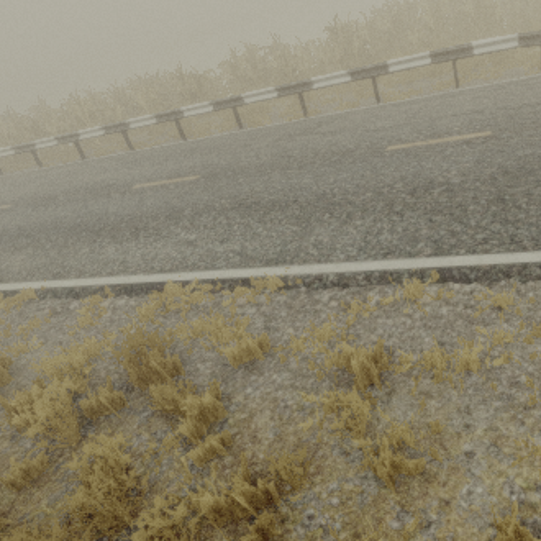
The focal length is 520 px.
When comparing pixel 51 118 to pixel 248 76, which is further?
pixel 51 118

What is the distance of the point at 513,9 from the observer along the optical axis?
15.9 m

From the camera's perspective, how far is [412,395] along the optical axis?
4.37 m

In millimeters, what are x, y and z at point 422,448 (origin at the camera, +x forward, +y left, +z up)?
(3834, -1135, -1304)

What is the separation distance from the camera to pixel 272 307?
247 inches

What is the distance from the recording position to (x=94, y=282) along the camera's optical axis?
27.2 ft

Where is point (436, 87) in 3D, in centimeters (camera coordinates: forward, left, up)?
(1228, -411, 451)

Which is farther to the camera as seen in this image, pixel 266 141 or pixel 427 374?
pixel 266 141

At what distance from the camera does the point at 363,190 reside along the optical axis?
7766 mm

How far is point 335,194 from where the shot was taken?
8002mm

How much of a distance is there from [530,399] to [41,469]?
4345 mm

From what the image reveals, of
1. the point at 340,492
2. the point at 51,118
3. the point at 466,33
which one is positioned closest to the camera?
the point at 340,492

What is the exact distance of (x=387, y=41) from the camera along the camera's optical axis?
17.6 meters

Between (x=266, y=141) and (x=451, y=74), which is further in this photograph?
(x=451, y=74)

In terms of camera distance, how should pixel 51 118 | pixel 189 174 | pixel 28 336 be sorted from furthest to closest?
pixel 51 118 → pixel 189 174 → pixel 28 336

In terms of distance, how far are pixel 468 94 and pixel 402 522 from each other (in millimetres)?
9528

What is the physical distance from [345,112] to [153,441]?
31.9ft

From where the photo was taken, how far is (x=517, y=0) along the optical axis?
15748 millimetres

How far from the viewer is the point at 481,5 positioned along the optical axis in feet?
49.5

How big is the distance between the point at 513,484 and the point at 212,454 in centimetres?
240

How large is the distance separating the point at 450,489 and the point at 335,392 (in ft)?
3.88

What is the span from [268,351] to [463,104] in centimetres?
719

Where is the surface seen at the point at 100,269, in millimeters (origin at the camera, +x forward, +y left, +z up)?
(8613, 2606, 43)
